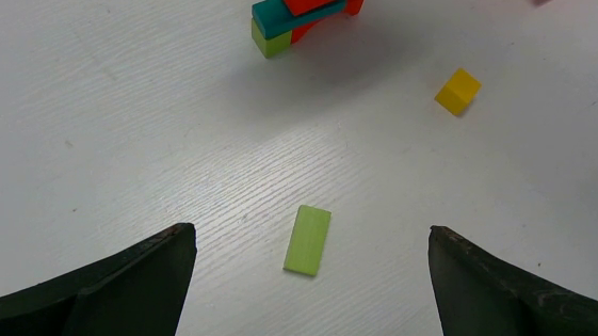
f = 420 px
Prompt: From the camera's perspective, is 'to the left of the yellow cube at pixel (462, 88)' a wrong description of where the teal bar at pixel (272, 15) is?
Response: no

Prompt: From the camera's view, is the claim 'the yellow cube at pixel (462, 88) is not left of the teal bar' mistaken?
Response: no

